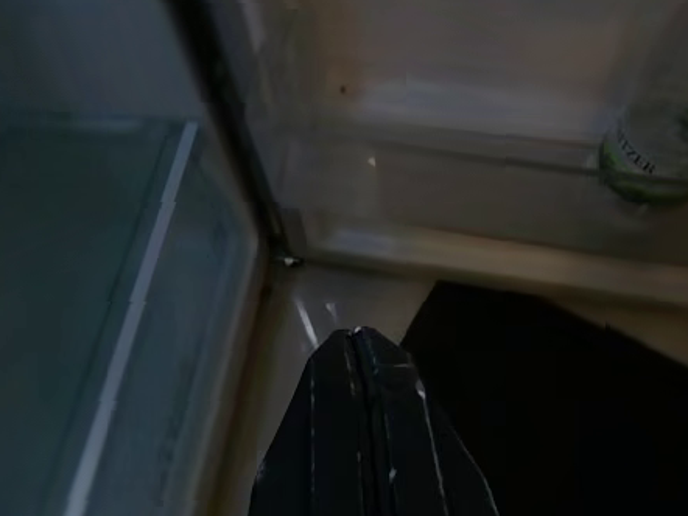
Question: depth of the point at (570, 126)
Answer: Approximately 42.6 cm.

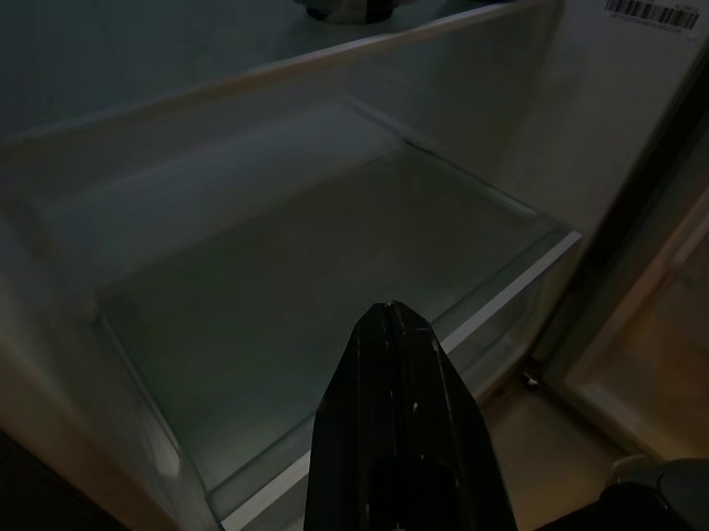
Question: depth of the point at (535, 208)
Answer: Approximately 50.3 cm.

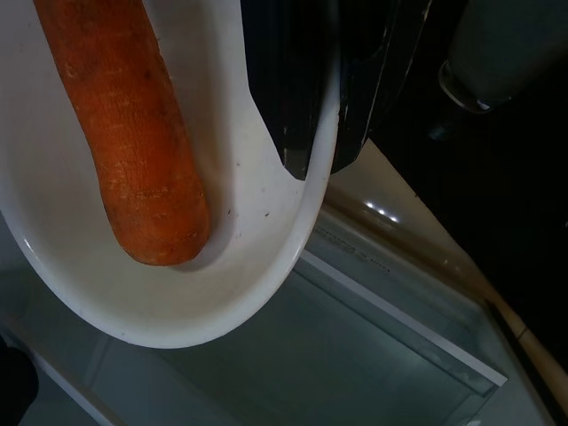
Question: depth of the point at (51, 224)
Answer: Approximately 14.5 cm.

